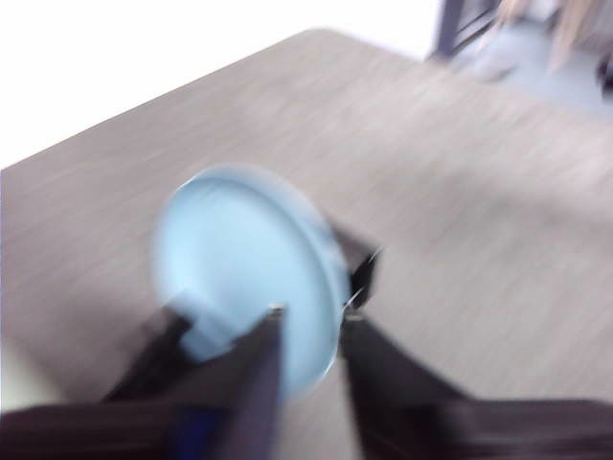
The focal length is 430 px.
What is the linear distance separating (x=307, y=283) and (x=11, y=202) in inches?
18.44

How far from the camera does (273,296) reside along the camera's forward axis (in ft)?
1.231

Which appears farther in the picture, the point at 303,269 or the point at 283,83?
the point at 283,83

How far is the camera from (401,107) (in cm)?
72.1

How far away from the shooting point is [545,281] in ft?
1.607

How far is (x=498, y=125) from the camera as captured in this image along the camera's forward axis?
0.691m

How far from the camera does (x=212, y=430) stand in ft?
0.226

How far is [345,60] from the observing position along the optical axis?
0.827 metres

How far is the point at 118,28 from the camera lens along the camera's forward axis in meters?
0.646

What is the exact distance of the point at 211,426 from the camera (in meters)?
0.068

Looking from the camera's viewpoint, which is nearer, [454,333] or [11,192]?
[454,333]

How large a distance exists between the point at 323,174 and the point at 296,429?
340mm

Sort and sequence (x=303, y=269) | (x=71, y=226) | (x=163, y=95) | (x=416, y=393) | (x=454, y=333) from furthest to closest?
(x=163, y=95), (x=71, y=226), (x=454, y=333), (x=303, y=269), (x=416, y=393)

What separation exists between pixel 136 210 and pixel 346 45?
0.544 m

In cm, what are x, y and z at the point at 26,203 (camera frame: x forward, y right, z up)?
(58.0, -38.2, 3.6)

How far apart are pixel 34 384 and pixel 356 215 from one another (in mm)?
387

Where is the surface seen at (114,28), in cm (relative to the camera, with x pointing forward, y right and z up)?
(64.2, -29.3, 29.7)

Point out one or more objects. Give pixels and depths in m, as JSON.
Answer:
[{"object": "blue plate", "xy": [238, 258], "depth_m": 0.386}]
